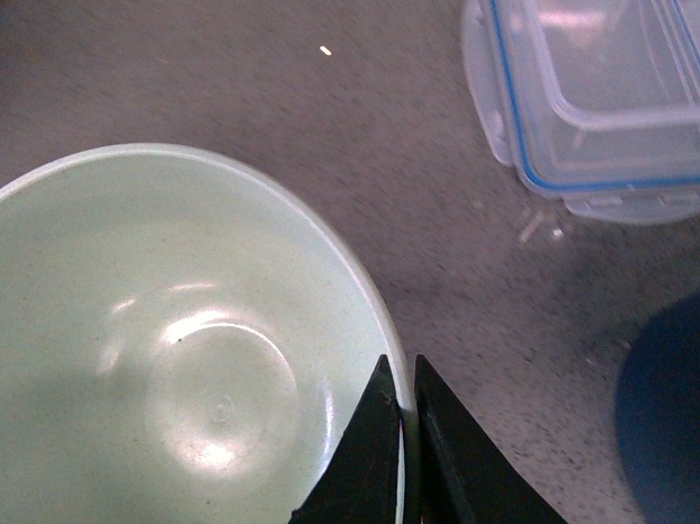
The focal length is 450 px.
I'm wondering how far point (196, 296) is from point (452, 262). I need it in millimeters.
155 millimeters
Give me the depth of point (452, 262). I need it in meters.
0.26 meters
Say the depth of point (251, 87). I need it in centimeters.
32 centimeters
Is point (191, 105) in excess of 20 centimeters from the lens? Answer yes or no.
Yes
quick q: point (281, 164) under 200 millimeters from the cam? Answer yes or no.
No
